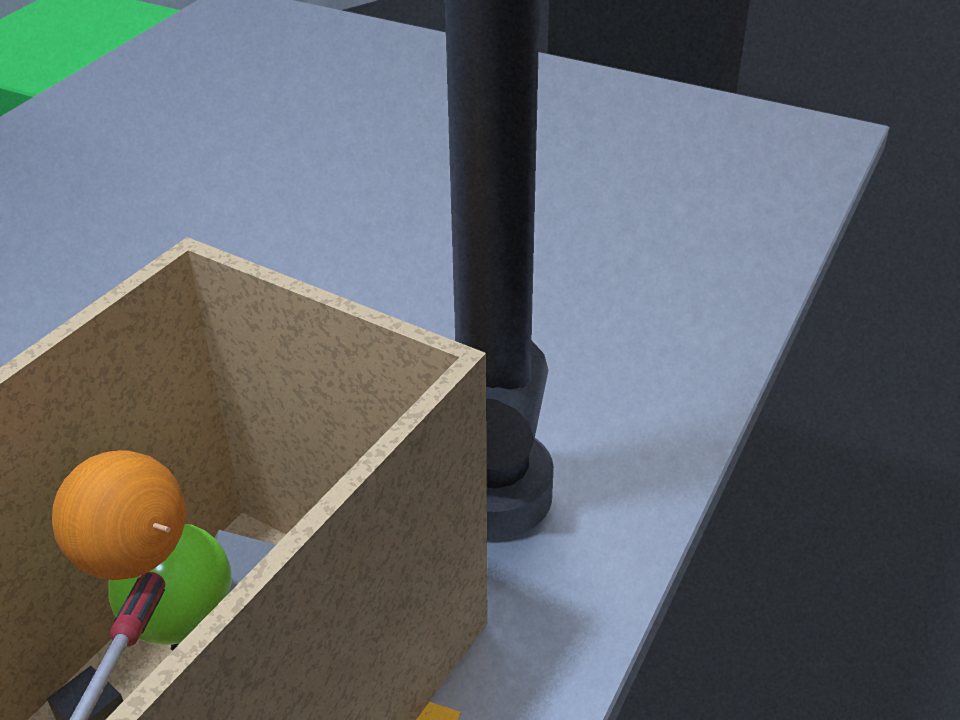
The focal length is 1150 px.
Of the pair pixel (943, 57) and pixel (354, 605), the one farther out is pixel (943, 57).
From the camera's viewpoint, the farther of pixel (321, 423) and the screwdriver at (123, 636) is pixel (321, 423).
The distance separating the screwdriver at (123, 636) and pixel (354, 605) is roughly 11cm.
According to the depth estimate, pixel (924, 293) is 237cm from the camera.
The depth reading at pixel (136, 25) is 219cm.
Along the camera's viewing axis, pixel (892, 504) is 193cm out.
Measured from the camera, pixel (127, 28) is 218cm away.
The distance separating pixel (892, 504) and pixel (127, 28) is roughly 163cm.
